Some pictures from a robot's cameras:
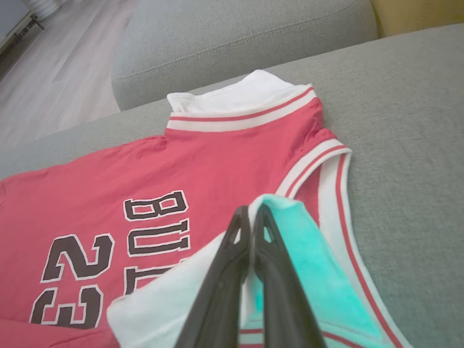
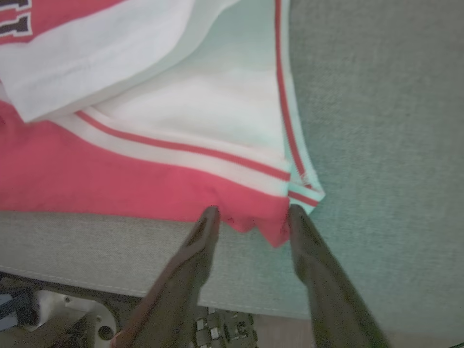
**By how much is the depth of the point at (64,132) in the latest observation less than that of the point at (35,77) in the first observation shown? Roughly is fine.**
174 cm

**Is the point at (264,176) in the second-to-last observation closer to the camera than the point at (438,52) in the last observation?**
nope

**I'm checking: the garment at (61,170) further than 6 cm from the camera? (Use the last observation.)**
yep

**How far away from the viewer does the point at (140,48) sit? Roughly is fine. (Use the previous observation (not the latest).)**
roughly 54 cm

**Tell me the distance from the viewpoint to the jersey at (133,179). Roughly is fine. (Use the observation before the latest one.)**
roughly 25 cm

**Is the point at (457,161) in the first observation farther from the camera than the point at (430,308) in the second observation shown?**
yep

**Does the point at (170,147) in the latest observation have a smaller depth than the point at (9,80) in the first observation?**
yep

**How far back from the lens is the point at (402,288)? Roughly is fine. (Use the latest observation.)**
roughly 13 cm

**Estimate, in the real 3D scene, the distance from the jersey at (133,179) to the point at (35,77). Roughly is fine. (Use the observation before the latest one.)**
roughly 226 cm

